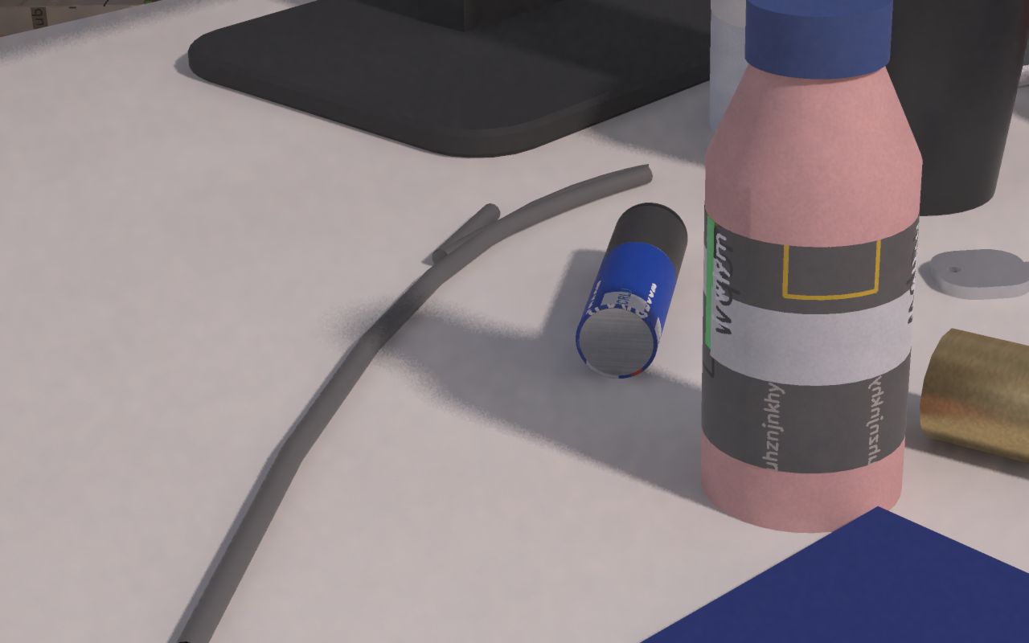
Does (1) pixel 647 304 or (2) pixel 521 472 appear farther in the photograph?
(1) pixel 647 304

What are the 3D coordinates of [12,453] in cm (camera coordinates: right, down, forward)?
(-12.1, 3.2, 48.4)

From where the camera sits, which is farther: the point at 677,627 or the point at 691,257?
the point at 691,257

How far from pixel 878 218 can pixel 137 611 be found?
17.4 cm

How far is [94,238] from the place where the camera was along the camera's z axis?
607 millimetres

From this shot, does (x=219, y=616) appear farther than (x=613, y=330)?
No

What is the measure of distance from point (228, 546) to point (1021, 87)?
390 mm

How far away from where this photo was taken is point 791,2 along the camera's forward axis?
40.9 centimetres

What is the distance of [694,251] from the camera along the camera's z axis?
0.586 metres

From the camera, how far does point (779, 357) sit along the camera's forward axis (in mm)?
425

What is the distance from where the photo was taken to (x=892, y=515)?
434 mm

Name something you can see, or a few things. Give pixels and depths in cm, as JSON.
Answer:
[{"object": "key", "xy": [980, 274], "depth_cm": 55.6}, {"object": "bottle", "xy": [809, 272], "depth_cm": 41.5}]

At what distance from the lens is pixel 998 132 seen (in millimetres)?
601

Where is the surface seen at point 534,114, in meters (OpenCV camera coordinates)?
(0.007, -0.069, 0.669)

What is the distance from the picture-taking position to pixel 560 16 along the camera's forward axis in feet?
2.533

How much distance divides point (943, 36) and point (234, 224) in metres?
0.218

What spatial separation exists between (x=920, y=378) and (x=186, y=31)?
15.66 inches

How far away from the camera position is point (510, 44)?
2.431 ft
